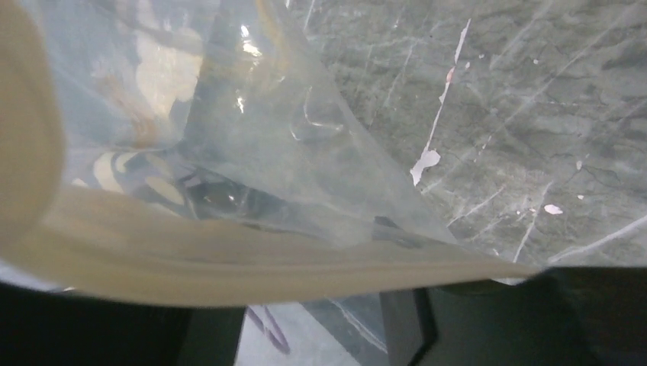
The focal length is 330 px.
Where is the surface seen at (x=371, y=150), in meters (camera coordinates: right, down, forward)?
(0.034, -0.025, 0.267)

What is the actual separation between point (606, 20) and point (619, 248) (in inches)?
4.40

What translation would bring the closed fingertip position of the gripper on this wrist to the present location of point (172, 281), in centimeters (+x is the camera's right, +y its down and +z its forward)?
(-3.1, 0.5, -7.2)

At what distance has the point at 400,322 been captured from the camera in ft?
0.332

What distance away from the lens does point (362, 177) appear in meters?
0.271

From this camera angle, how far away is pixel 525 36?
0.173 metres

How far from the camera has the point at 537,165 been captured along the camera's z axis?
185 mm

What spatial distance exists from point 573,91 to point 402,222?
13.9 cm

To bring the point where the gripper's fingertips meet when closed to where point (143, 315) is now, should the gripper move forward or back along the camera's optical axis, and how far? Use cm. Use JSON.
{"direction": "back", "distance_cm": 9.0}

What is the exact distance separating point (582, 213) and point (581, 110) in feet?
0.179

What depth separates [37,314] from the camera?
0.042 meters

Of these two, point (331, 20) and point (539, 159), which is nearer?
point (539, 159)

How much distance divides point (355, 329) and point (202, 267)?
292mm

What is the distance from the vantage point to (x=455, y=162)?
220 mm

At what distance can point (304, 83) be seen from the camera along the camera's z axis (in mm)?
285

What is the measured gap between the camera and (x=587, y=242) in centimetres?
17.7

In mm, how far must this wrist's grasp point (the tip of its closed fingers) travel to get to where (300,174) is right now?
129

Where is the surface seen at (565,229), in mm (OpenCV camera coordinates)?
(132, 27, 183)

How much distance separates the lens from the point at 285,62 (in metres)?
0.290

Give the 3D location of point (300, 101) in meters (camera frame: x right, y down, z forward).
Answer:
(-0.025, -0.068, 0.281)

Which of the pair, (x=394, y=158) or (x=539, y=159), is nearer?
(x=539, y=159)

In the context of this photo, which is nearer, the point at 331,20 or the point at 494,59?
the point at 494,59

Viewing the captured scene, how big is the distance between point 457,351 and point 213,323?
6.7cm

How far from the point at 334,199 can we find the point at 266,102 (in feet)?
0.329

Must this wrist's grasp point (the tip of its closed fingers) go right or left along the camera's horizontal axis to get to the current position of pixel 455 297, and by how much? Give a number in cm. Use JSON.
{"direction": "right", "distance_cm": 2.8}

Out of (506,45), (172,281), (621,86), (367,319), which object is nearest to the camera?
(172,281)

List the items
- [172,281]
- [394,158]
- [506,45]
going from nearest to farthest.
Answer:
[172,281] < [506,45] < [394,158]
